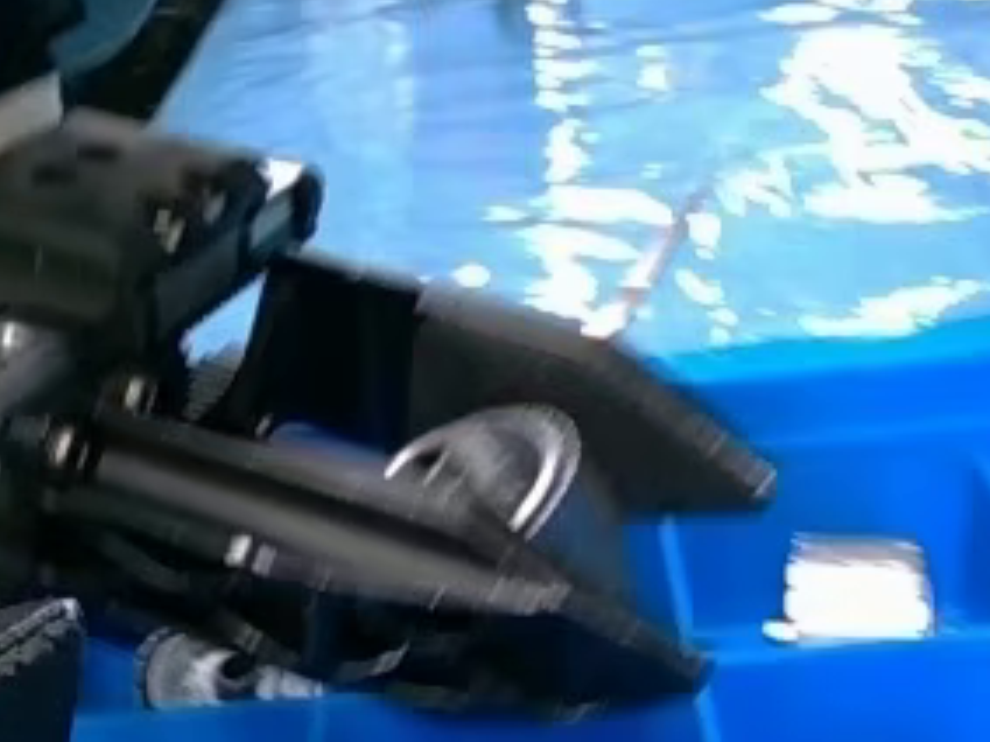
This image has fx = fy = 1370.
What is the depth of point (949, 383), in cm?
22.5
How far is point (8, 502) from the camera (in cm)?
15.3
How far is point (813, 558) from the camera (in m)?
0.22
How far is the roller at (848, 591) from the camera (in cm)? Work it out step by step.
Actual size ≈ 2.2 cm
Endpoints: (785, 591), (932, 591)
Apparent size = 932 − 785 = 147 px
Depth = focal length × actual size ÷ apparent size = 1370 × 2.2 ÷ 147 = 20.5 cm
